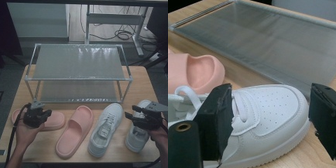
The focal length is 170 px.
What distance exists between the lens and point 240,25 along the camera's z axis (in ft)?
1.550

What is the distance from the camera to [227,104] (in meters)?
0.093

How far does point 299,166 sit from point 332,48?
0.891 feet

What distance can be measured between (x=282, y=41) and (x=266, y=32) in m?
0.060

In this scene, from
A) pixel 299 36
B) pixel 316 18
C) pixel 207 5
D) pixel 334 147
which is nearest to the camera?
pixel 334 147

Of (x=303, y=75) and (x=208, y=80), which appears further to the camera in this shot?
(x=303, y=75)

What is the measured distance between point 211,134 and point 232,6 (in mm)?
579

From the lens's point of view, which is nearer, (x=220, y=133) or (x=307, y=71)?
(x=220, y=133)

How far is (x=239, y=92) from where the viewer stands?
0.697 feet

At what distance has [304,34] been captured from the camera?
41.8 cm

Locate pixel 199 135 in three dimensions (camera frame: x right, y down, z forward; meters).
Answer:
(-0.020, 0.020, 0.064)

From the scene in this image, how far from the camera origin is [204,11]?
1.818ft

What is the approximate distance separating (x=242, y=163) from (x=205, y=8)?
21.33 inches

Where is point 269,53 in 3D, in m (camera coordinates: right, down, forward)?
(0.040, -0.069, 0.374)

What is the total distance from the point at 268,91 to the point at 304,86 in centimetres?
10.5

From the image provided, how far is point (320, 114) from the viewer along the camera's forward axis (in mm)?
87

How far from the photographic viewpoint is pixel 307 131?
0.218m

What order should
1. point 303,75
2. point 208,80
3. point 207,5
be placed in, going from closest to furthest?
1. point 208,80
2. point 303,75
3. point 207,5

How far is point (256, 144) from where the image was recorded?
18.0 centimetres

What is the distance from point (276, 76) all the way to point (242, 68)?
75mm

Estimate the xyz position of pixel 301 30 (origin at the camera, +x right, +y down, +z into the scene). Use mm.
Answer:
(128, -138, 433)

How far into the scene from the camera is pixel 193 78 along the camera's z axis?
0.304 m

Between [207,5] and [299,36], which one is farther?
[207,5]
